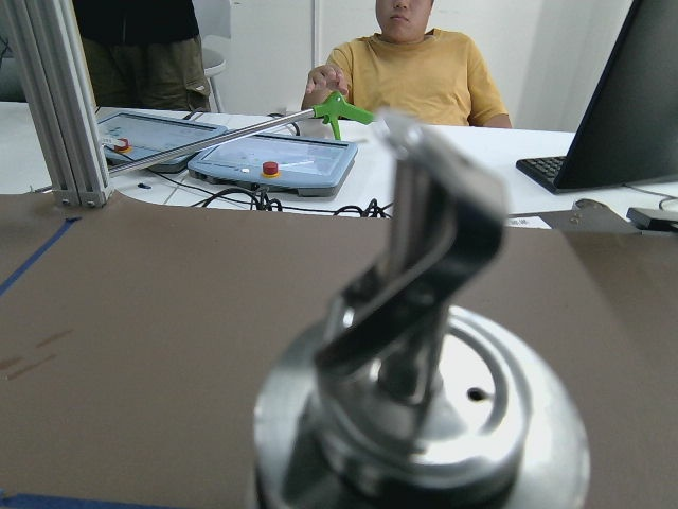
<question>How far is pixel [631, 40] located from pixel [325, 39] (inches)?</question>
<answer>76.2</answer>
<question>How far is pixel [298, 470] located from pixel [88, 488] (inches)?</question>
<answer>9.4</answer>
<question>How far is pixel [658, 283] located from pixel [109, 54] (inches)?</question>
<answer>61.4</answer>
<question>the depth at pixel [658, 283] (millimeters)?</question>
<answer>546</answer>
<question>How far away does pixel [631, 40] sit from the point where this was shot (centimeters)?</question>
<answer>53.7</answer>
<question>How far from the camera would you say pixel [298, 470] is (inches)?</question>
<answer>6.3</answer>
